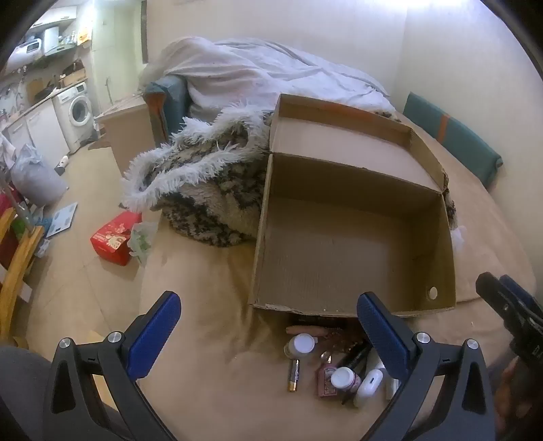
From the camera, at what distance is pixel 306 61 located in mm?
1095

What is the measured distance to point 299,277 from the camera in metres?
0.294

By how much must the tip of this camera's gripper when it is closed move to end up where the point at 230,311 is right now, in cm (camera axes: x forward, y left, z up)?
(12.9, 5.2, -7.2)

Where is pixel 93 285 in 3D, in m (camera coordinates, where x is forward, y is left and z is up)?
(0.674, 0.798, -0.250)

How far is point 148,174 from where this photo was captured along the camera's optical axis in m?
0.347

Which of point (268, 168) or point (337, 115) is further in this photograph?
point (337, 115)

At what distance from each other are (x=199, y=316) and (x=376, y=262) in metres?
0.280

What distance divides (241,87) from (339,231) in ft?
1.424

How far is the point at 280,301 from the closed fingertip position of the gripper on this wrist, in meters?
0.160

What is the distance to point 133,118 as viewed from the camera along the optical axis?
23.01 inches

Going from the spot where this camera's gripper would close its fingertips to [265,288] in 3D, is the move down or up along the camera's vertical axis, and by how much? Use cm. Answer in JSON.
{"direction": "down", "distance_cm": 4.6}

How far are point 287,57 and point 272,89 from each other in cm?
97.9

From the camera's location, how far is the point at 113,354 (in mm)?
49

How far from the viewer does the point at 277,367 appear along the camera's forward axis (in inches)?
8.51

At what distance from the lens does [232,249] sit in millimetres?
324

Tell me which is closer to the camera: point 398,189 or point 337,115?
point 398,189

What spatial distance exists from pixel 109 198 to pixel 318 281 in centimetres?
136.7

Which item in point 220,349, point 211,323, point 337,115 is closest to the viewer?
point 220,349

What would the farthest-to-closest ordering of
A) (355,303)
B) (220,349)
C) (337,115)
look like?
(337,115) > (355,303) > (220,349)

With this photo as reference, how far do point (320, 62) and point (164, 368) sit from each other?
5.779 feet

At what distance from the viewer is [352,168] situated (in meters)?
0.249

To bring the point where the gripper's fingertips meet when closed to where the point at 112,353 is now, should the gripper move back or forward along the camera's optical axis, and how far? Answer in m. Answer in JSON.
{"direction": "back", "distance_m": 0.081}

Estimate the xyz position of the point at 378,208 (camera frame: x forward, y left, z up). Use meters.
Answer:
(0.325, -0.188, 0.038)

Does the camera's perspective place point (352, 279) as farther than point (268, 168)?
Yes

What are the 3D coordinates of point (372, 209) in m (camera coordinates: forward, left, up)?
(0.332, -0.178, 0.036)

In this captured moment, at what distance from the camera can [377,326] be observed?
81 millimetres

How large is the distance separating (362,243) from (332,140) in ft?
0.562
